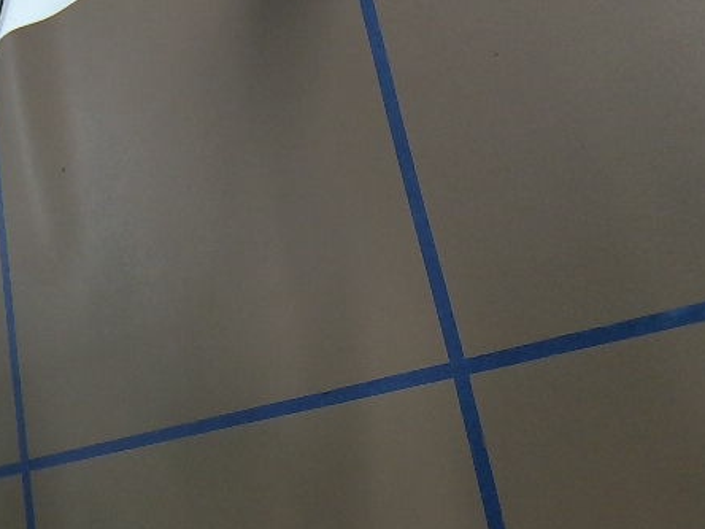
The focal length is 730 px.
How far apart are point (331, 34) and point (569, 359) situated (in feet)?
0.922

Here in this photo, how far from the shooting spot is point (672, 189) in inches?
16.61

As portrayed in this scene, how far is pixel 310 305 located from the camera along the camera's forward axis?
51.3 cm

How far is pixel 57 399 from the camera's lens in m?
0.611

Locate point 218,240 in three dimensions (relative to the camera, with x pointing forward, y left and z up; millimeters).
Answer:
(556, 103, 18)

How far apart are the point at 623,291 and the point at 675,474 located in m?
0.101

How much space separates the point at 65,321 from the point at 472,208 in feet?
1.199

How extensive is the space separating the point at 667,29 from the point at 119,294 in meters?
0.434

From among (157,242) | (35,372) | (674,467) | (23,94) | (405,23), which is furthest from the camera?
(23,94)

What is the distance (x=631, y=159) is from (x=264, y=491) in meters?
0.321

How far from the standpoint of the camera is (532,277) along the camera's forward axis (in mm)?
449

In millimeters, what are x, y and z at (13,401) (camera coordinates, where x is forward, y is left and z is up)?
(636, 305, -123)

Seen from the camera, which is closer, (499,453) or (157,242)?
(499,453)

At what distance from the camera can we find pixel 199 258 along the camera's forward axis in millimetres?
562

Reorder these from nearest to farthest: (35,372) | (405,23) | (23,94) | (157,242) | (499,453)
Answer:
1. (499,453)
2. (405,23)
3. (157,242)
4. (35,372)
5. (23,94)

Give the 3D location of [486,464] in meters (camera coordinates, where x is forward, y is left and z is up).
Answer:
(0.447, -0.080, -0.121)

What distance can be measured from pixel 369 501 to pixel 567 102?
27.8cm

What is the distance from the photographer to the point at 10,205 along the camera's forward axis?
66.8 centimetres

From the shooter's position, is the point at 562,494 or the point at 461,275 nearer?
the point at 562,494

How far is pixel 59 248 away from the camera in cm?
63.2

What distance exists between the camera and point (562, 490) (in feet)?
1.399

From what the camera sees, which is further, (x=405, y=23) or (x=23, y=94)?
(x=23, y=94)

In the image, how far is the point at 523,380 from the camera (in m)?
0.444
